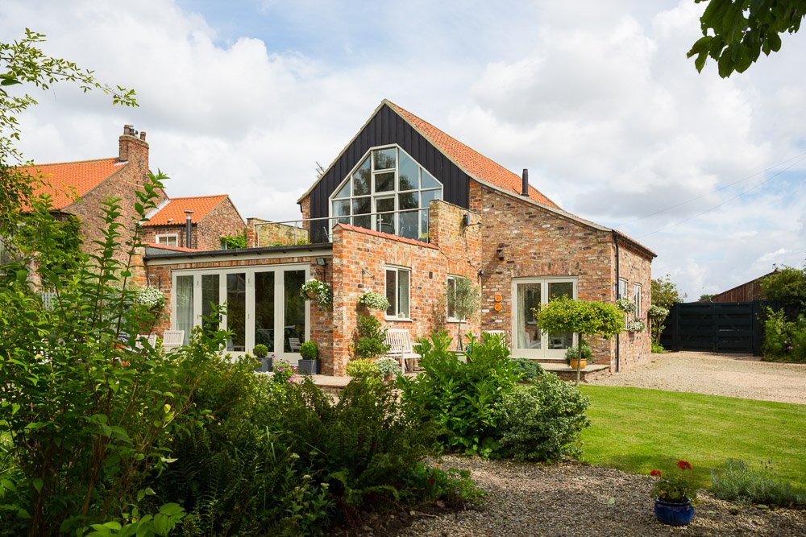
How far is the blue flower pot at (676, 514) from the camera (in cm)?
432.0
